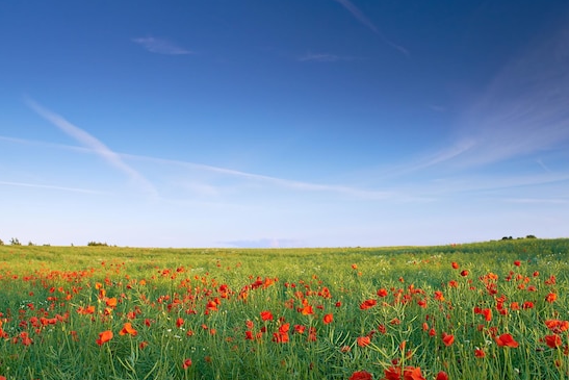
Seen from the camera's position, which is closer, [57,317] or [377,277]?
[57,317]

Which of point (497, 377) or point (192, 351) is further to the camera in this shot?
point (192, 351)

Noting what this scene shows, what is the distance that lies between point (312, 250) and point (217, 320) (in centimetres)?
3488

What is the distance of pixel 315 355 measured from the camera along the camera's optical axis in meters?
3.94

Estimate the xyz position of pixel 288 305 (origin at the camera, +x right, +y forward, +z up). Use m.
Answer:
(0.06, 6.17, -1.68)

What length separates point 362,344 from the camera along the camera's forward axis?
2881mm

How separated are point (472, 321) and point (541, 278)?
4.11m

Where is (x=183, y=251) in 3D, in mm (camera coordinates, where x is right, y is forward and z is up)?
(-8905, 37618, -5448)

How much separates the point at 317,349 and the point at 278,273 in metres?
8.13

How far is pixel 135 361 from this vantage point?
357cm

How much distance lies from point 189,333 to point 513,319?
12.8ft

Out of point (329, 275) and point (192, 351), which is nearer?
point (192, 351)

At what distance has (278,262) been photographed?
17860 millimetres

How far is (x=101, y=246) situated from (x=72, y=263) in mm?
28974

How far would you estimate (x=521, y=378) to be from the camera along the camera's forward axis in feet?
11.9

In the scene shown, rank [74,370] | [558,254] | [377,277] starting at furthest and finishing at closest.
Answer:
[558,254] → [377,277] → [74,370]

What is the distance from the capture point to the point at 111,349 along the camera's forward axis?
15.3 feet

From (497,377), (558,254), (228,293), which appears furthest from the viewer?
(558,254)

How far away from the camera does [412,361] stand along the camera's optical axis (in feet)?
11.7

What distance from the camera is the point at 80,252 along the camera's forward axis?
34.1 meters

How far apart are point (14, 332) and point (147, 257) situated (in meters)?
23.3

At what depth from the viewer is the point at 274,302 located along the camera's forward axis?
21.4ft

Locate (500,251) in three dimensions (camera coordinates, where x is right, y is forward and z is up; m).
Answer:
(10.38, 20.30, -2.96)
